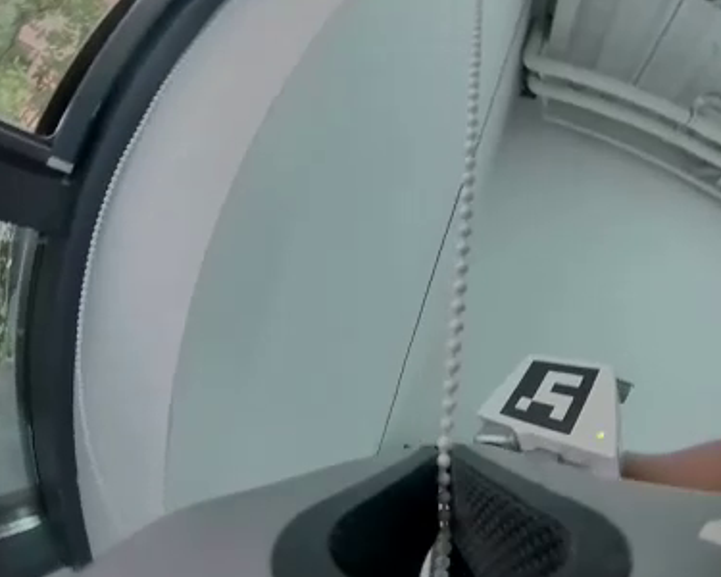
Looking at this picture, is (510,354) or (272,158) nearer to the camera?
(272,158)

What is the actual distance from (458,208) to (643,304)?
1345 mm

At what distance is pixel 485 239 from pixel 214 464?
161.9cm

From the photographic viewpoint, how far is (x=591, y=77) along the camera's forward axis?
39.97 inches

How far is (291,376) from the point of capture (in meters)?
0.371

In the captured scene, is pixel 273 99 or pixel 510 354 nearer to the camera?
pixel 273 99

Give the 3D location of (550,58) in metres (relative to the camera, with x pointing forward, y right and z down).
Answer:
(1.126, 0.932, -1.297)

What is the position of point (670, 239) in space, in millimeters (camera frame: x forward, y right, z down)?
(1136, 1864, -355)

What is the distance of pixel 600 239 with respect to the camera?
131.2 centimetres

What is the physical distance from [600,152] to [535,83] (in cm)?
62.8

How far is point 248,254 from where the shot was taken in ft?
0.824

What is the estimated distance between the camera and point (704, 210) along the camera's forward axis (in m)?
1.041

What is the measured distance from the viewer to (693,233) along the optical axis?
1.071 m

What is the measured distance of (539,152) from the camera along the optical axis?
58.99 inches

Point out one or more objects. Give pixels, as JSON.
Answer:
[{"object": "bead chain", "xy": [464, 243]}]

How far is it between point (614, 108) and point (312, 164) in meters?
1.860

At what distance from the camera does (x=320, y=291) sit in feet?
1.220
